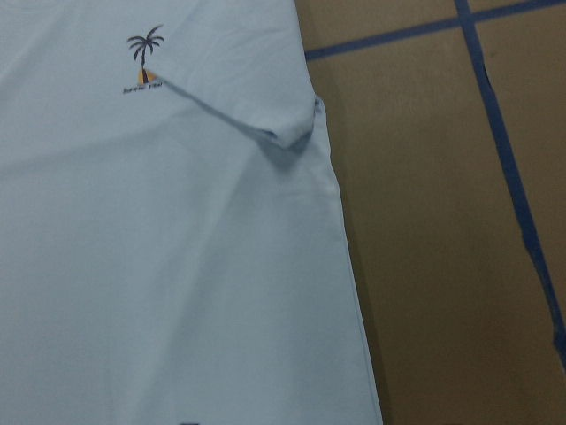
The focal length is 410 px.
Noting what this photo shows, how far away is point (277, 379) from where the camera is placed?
290 millimetres

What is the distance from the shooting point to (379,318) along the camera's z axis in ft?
0.943

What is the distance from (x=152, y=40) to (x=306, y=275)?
0.893ft

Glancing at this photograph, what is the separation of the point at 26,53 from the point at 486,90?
0.445 meters

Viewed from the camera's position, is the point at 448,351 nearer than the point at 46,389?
Yes

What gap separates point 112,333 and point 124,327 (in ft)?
0.035

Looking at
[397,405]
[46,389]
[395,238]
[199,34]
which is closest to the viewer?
[397,405]

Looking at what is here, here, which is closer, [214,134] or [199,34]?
[214,134]

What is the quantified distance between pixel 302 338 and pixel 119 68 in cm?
30.3

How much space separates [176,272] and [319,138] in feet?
0.516

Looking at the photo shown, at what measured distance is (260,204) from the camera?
0.327 meters

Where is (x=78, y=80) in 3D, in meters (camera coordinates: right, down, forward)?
(-0.202, -0.129, 0.401)

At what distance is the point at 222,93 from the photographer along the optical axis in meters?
0.358

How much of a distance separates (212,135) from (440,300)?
0.734ft

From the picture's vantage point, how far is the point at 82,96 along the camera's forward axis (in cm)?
39.4

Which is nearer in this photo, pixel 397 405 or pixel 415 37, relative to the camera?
pixel 397 405

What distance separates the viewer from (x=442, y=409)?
0.868 feet

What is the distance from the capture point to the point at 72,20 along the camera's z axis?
1.393 feet

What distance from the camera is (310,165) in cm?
32.7

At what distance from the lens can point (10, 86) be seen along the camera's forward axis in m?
0.417

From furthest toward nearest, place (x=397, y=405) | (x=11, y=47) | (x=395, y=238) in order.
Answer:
1. (x=11, y=47)
2. (x=395, y=238)
3. (x=397, y=405)

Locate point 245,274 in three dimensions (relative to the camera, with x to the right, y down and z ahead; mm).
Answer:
(-30, 48, 315)

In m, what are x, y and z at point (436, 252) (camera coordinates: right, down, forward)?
(0.108, 0.030, 0.291)
